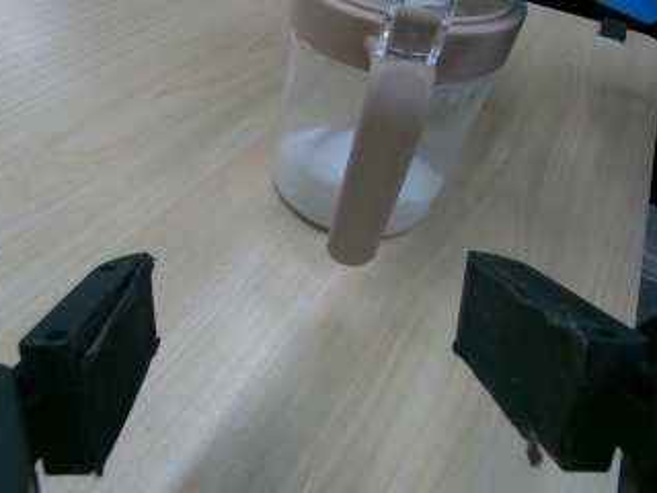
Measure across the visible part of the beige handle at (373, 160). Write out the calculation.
Physical span ≈ 1.7 cm
Opposite edges: (350, 155), (408, 169)
Span in the image = √((408 - 350)² + (169 - 155)²) = 60 px
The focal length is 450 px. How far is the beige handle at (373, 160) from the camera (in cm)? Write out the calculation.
Distance = focal length · physical span / span in the image = 450 · 1.7 / 60 = 12.8 cm
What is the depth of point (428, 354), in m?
0.164
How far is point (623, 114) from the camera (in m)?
0.297
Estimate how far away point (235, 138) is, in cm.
24.2
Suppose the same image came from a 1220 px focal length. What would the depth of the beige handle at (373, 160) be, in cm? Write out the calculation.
Distance = focal length · physical span / span in the image = 1220 · 1.7 / 60 = 34.6 cm
